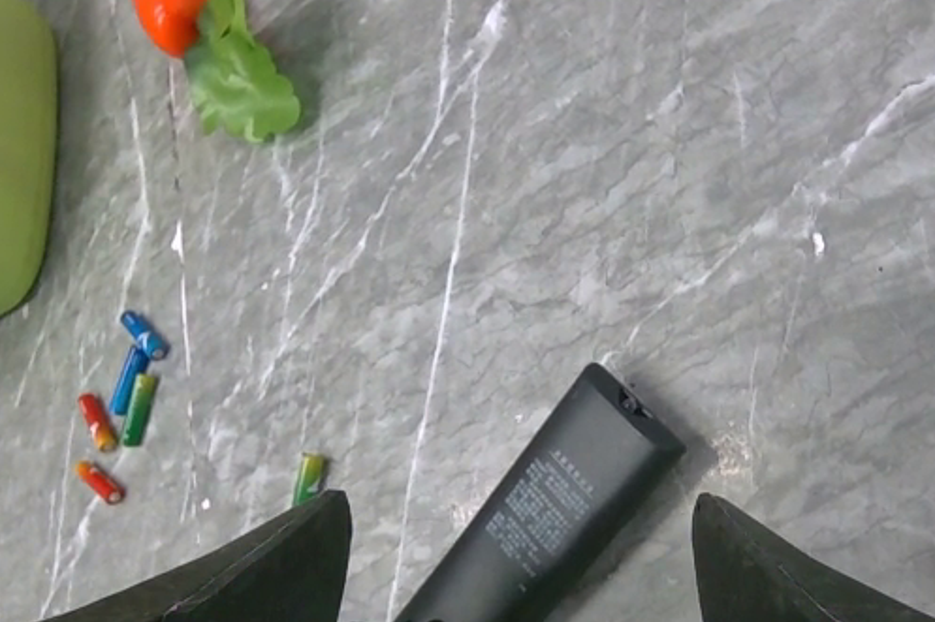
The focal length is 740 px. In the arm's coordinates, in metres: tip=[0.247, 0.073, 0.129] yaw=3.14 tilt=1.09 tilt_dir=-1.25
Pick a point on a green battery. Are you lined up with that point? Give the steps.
Green battery: at (147, 384)
Spot straight below the gripper: (724, 509)
Offset right in the image ≈ -0.337 m
Offset up in the image ≈ 0.071 m
Image right, in the arm's axes = (cos(yaw), sin(yaw)) = (cos(3.14), sin(3.14)) = (-1.000, 0.002)
Image up, in the arm's axes = (-sin(yaw), cos(yaw)) = (-0.002, -1.000)
Move = offset right × image right + offset up × image up = -0.337 × (-1.000, 0.002) + 0.071 × (-0.002, -1.000) = (0.337, -0.072) m
Target = tip + move = (0.247, 0.073) + (0.337, -0.072) = (0.584, 0.001) m
Distance to move = √(0.337² + (-0.072)²) = 0.345 m
Lined up (within 0.02 m)? 0.345 ≥ 0.02, so no
